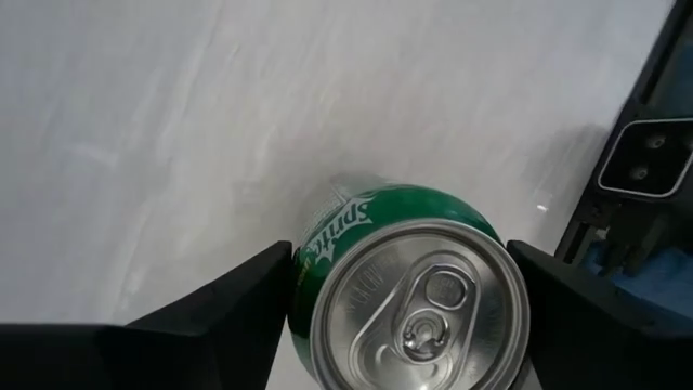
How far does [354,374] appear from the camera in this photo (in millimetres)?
85

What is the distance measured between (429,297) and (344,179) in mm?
127

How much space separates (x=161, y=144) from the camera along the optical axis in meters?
0.189

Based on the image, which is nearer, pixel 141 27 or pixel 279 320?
pixel 279 320

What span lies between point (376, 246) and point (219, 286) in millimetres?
36

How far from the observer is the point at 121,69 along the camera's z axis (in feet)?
0.598

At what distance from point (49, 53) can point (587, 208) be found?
0.318 metres

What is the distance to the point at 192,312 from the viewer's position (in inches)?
2.45

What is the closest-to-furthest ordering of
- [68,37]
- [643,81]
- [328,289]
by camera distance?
[328,289]
[68,37]
[643,81]

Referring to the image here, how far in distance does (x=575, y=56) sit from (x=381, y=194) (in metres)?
0.199

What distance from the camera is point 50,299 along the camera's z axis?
0.190 meters

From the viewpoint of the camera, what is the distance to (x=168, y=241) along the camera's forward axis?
0.640 ft

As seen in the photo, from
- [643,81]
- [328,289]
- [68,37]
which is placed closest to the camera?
[328,289]

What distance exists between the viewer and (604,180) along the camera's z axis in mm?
209

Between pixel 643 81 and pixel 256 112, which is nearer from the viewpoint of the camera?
pixel 256 112

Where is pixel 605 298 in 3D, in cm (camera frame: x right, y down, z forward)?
(4.9, 1.9, 6.7)

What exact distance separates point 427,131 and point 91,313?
21.7 centimetres

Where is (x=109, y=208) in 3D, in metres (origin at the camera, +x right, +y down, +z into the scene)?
(-0.130, 0.005, 0.189)

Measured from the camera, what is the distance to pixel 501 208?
22.1 cm

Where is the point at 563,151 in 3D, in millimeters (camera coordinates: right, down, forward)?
(136, -30, 221)

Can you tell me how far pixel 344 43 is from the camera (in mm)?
196

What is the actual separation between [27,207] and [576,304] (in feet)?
0.801
